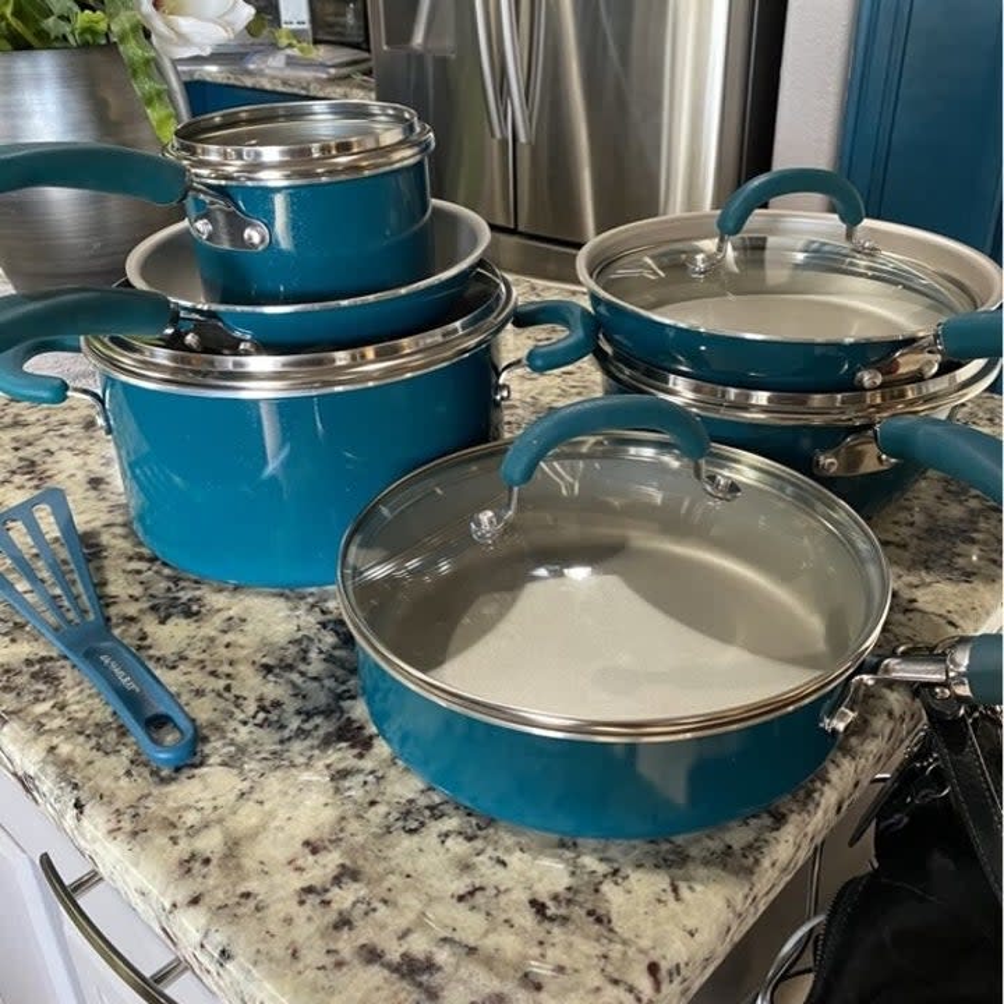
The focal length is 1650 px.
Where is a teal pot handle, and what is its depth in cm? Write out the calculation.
Pixel: (603, 423)
Edges: (511, 448), (697, 420)
Apparent size = √((697 − 511)² + (448 − 420)²) = 188 px
True size ≈ 8.6 cm
Depth = focal length × true size ÷ apparent size = 1650 × 8.6 ÷ 188 = 75.5 cm
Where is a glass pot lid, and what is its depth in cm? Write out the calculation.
Pixel: (615, 580)
Edges: (339, 572), (887, 589)
Apparent size = √((887 − 339)² + (589 − 572)²) = 548 px
True size ≈ 25.5 cm
Depth = focal length × true size ÷ apparent size = 1650 × 25.5 ÷ 548 = 76.8 cm
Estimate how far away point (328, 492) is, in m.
0.831
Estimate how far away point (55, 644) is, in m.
0.833
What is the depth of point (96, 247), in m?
1.108
